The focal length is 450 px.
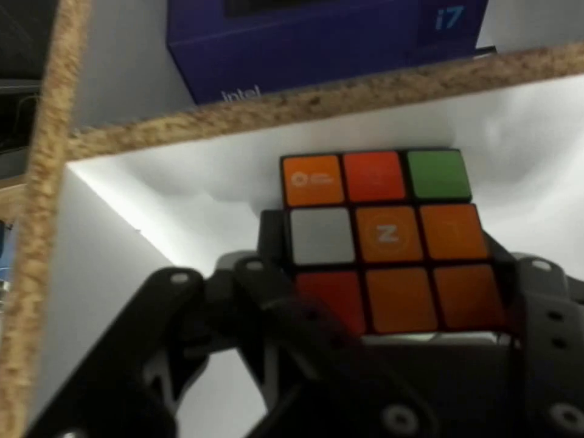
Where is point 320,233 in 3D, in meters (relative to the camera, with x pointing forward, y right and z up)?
(0.130, 0.008, -0.004)

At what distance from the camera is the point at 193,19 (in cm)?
22.3

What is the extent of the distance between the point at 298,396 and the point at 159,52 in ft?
0.603

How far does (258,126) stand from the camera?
0.123 meters

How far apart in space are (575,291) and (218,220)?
0.112 m

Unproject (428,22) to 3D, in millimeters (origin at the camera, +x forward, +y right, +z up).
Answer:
(228, 69, 99)

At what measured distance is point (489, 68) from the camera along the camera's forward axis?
4.61 inches

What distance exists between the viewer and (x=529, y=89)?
0.118 m

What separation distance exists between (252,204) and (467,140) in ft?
0.239

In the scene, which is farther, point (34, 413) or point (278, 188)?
point (278, 188)

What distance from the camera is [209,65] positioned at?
23.6 centimetres

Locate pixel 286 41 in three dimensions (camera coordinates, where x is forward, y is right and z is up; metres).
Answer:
(0.229, -0.003, 0.091)

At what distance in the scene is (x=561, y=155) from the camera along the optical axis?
14.5 cm

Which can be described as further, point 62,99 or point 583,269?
point 583,269

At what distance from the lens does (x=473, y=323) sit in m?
0.117

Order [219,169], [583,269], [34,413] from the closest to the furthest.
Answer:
[34,413], [219,169], [583,269]

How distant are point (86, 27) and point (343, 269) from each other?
4.44 inches

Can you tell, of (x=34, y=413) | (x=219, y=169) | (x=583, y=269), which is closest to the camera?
(x=34, y=413)

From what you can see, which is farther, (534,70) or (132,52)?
(132,52)

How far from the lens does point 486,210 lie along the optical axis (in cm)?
17.6

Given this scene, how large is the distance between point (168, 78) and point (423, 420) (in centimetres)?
19.8

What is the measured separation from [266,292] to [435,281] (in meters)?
0.049

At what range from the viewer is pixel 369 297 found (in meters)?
0.122
